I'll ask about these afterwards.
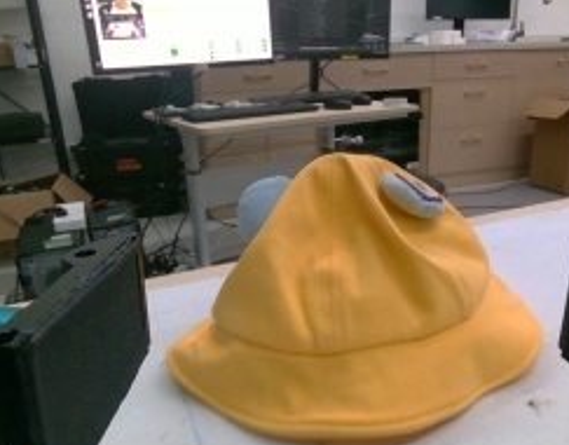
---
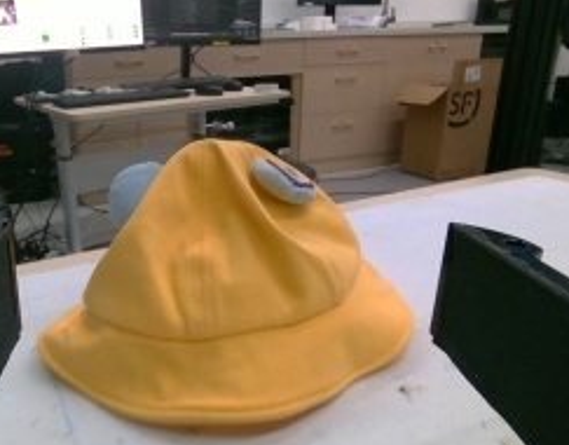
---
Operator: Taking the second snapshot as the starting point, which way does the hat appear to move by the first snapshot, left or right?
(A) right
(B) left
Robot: (A) right
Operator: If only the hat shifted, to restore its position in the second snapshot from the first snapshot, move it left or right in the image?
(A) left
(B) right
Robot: (A) left
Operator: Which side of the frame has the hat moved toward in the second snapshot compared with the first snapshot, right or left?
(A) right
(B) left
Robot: (B) left
